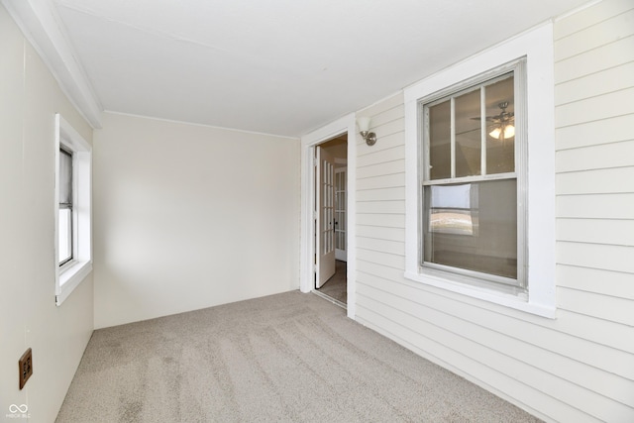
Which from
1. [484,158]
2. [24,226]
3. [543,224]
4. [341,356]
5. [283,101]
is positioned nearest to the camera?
[24,226]

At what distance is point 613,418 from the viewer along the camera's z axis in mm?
1411

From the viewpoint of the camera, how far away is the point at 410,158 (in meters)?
2.47

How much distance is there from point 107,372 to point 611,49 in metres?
3.96

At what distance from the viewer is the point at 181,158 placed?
3.46 m

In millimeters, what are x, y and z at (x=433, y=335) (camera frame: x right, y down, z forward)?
(982, 1044, 2303)

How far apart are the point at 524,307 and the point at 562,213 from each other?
0.62 meters

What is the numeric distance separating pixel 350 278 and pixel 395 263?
2.44 feet

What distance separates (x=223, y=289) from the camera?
3.75 m

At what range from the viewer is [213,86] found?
8.15 ft

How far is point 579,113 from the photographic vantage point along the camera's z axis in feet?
5.02

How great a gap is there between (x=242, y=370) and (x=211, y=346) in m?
0.55

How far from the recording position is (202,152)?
141 inches

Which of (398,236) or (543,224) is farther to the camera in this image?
(398,236)

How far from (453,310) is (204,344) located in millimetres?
2279

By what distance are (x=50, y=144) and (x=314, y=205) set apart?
3.03 m

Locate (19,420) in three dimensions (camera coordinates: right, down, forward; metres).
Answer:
(-1.38, 0.97, 1.27)

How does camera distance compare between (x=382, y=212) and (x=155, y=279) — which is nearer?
(x=382, y=212)

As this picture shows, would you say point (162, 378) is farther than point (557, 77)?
Yes

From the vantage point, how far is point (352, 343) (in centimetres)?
265

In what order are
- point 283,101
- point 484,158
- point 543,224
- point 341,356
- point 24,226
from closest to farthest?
1. point 24,226
2. point 543,224
3. point 484,158
4. point 341,356
5. point 283,101

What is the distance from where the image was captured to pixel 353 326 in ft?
9.91

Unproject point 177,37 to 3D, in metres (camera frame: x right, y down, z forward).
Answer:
(-0.90, -1.13, 1.76)
